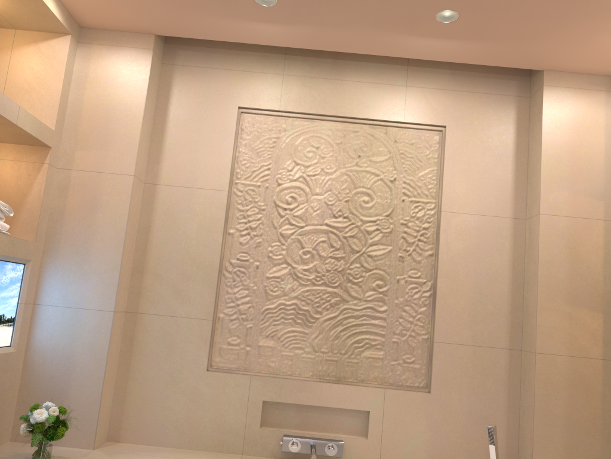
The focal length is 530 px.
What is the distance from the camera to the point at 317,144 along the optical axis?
8.91ft

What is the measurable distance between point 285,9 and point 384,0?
16.9 inches

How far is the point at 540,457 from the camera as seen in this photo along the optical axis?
7.62ft

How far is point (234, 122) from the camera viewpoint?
270 cm

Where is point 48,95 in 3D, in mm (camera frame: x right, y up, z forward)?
(-1209, 626, 2485)

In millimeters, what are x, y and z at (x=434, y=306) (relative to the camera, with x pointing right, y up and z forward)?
(631, -374, 2584)

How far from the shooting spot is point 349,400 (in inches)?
98.4

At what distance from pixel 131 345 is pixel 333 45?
174cm

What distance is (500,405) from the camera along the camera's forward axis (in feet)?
8.20

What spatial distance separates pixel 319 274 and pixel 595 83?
164 cm

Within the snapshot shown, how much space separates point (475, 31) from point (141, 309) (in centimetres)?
200

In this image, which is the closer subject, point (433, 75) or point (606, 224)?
point (606, 224)

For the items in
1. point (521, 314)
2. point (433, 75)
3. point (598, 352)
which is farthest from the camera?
point (433, 75)

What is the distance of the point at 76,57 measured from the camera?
2594mm

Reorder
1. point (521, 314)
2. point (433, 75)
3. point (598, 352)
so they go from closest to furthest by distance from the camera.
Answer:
point (598, 352) < point (521, 314) < point (433, 75)

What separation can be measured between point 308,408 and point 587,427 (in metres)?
1.25

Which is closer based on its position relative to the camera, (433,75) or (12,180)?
(12,180)

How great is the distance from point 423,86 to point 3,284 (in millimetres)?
2168

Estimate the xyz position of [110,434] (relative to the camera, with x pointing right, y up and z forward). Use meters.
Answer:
(-0.91, -0.96, 2.47)

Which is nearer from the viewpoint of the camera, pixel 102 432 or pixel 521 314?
pixel 102 432

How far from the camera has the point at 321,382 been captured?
2527 mm

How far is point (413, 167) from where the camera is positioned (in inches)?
106

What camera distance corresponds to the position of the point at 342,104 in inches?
107
